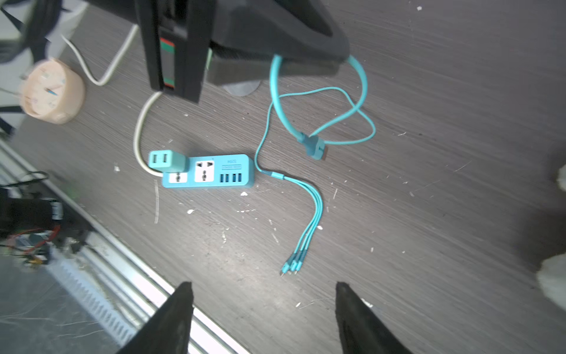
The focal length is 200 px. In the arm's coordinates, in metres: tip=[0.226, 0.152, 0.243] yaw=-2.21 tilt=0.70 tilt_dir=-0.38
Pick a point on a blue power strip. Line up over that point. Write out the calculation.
Blue power strip: pixel (223, 171)
Going straight down, the gripper lands at: (304, 244)
Gap right in the picture: about -0.129 m
Gap up in the picture: about 0.108 m
Picture right, in the arm's axes = (cos(yaw), sin(yaw)) = (cos(-2.21), sin(-2.21)) = (-0.597, -0.803)
Picture up, in the arm's axes = (-sin(yaw), cos(yaw)) = (0.803, -0.597)
Move = gap right * picture right + gap up * picture up = -0.129 * (-0.597, -0.803) + 0.108 * (0.803, -0.597) = (0.164, 0.039) m
Goal = tip + move = (0.226, 0.152) + (0.164, 0.039) = (0.390, 0.191) m
Length of the move = sqrt(0.164^2 + 0.039^2) = 0.169 m
Already lined up (within 0.02 m)? 0.169 >= 0.02, so no
